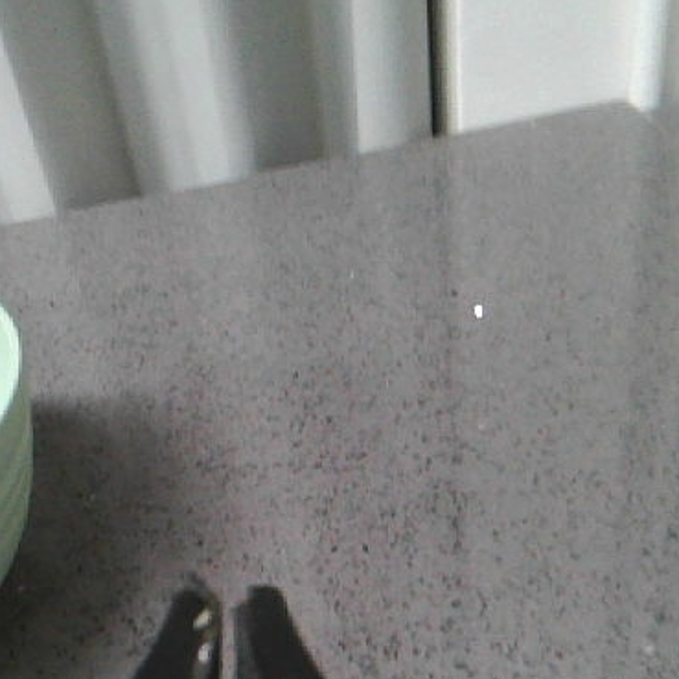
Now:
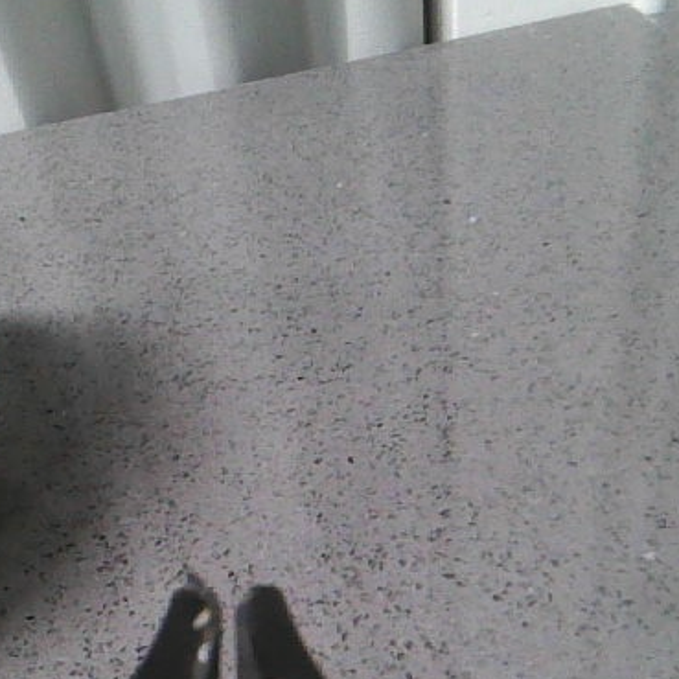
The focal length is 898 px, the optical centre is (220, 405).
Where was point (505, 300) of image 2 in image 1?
[510, 393]
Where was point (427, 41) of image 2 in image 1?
[434, 132]
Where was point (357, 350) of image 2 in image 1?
[371, 439]
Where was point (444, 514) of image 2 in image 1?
[454, 604]
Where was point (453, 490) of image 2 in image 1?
[463, 580]
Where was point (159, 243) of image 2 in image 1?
[182, 330]
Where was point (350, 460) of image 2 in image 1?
[365, 549]
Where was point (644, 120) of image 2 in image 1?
[641, 217]
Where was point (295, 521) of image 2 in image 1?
[313, 609]
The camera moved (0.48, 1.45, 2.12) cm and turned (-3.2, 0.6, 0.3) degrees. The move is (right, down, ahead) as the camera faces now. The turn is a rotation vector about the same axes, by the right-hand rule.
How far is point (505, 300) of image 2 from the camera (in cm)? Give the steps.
In image 1: (510, 393)
Lens distortion: small
Corrected for the turn = (510, 393) rotated by (3.2, -0.6, -0.3) degrees = (500, 341)
Disparity in y = 341 - 300 = 41 px
Pixels from centre = 341 - 405 = -64 px
Depth = (focal length * move down - pixels from centre * move ahead) / disparity = (898 * 1.45 - (-64) * 2.12) / 41 = (1302.1 - (-135.68)) / 41 = 1437.78 / 41 = 35.1 cm
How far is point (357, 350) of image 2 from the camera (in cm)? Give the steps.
In image 1: (371, 439)
Lens distortion: small
Corrected for the turn = (371, 439) rotated by (3.2, -0.6, -0.3) degrees = (361, 388)
Disparity in y = 388 - 350 = 38 px
Pixels from centre = 388 - 405 = -17 px
Depth = (focal length * move down - pixels from centre * move ahead) / disparity = (898 * 1.45 - (-17) * 2.12) / 38 = (1302.1 - (-36.04)) / 38 = 1338.14 / 38 = 35.2 cm
